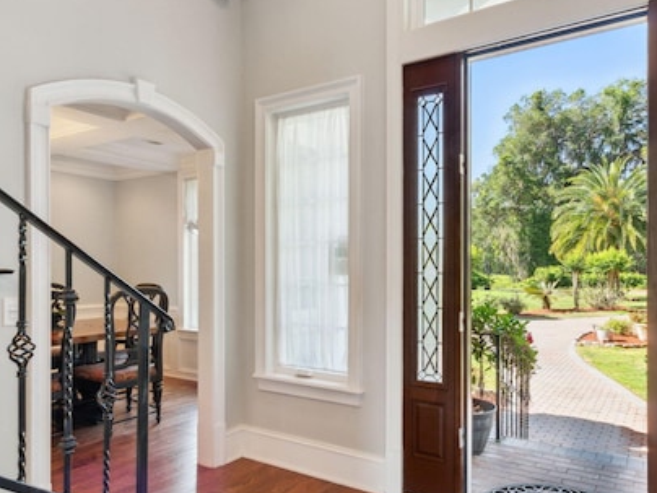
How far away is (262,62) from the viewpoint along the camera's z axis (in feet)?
12.0

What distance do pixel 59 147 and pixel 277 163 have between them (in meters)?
3.30

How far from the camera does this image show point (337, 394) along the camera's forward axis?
3.21 m

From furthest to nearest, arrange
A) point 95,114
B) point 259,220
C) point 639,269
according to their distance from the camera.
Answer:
point 639,269
point 95,114
point 259,220

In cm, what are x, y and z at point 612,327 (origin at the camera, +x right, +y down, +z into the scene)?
(363, 104, 606)

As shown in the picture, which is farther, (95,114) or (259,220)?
(95,114)

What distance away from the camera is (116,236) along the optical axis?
742 cm

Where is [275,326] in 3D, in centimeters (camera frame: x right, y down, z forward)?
(-37, 58, 361)

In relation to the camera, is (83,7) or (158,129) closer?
(83,7)

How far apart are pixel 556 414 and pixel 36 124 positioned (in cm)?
497

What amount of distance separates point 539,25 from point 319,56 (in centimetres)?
142

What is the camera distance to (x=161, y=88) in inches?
128

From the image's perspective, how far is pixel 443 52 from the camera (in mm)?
2834

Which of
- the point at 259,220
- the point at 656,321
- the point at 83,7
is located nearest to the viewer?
the point at 656,321

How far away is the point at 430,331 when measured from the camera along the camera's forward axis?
2.91 m

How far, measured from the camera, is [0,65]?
253 cm

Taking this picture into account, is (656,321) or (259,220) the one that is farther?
(259,220)

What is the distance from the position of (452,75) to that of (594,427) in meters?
3.57

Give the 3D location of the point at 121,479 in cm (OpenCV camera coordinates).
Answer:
(-136, 154, 335)

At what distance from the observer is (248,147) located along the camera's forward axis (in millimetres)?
3727

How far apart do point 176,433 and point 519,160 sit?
16.0 ft

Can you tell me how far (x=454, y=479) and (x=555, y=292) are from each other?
4.40 meters

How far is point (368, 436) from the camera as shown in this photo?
3.09 meters
